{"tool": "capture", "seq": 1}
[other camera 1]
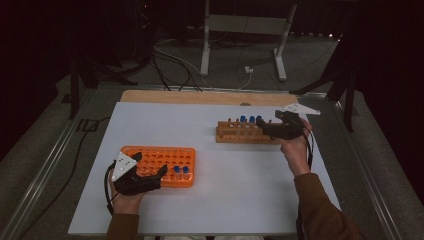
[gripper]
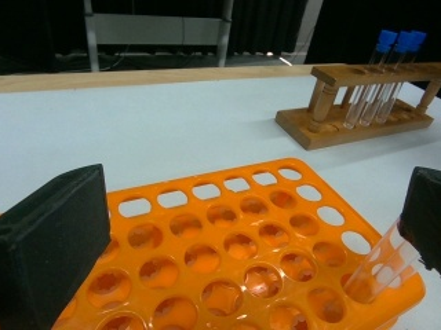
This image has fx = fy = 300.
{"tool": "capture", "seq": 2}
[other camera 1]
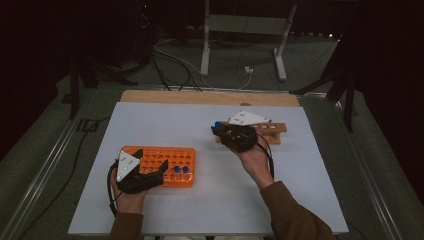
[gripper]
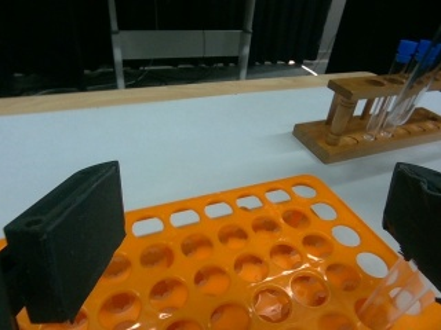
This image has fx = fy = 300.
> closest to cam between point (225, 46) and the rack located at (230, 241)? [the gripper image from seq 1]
The rack located at (230, 241), by the look of it.
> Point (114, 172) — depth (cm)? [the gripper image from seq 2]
8.4 cm from the camera.
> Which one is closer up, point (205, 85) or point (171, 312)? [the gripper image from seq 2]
point (171, 312)
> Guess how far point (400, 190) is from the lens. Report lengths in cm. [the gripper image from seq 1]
30.4 cm.
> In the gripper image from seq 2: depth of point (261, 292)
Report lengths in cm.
About 14.9 cm.
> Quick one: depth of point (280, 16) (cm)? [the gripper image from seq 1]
The depth is 243.6 cm.
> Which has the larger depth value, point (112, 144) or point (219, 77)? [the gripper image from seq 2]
That's point (219, 77).
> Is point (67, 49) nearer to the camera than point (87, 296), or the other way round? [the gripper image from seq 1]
Looks like point (87, 296).
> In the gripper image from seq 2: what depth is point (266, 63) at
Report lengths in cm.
251.8 cm, roughly.
